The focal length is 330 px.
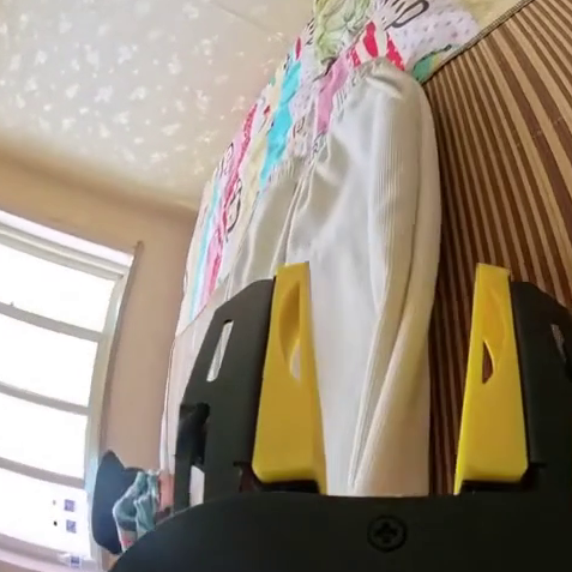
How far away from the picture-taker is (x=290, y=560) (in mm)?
44

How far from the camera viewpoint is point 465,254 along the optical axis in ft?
0.561

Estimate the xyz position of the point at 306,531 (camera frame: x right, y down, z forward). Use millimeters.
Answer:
(1, 40, 47)

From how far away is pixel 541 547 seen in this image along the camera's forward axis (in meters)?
0.033

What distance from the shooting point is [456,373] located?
0.502 feet

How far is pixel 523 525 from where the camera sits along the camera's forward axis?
36 millimetres

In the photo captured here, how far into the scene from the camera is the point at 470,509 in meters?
0.042

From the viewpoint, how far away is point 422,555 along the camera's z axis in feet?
0.128

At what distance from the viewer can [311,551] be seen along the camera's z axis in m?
0.044

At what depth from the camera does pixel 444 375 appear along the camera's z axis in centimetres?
15.9
